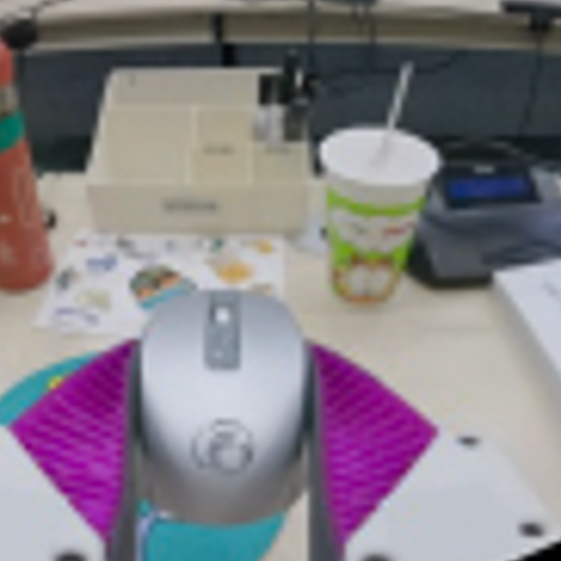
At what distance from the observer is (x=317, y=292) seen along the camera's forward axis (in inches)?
18.89

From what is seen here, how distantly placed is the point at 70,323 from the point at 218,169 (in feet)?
0.68

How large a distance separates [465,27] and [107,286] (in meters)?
1.40

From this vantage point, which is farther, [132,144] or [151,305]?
[132,144]

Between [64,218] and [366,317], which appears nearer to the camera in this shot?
[366,317]

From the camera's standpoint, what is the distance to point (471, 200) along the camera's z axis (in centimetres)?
50.8

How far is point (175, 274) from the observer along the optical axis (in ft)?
1.62

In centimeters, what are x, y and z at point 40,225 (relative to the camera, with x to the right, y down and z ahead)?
(-21.1, -4.2, 44.4)

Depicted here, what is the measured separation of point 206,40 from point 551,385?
136.9 cm

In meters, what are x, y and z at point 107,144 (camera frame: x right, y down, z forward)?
(-0.180, -0.138, 0.531)

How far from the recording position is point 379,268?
1.393 ft

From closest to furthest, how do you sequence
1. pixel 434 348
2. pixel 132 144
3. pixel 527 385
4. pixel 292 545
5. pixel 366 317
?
pixel 292 545, pixel 527 385, pixel 434 348, pixel 366 317, pixel 132 144

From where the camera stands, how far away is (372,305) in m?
0.47

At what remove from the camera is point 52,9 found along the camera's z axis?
4.587ft

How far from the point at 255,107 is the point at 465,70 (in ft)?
9.56

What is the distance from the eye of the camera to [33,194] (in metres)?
0.43

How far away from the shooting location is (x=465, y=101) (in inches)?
107.67

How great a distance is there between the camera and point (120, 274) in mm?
488

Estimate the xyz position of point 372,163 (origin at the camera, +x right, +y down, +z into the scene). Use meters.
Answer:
(0.069, -0.084, 0.388)

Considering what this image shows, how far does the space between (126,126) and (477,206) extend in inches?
14.70

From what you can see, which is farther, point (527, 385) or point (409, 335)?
point (409, 335)

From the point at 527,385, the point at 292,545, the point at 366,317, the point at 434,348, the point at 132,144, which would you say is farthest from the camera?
the point at 132,144

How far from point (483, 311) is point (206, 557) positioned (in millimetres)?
309
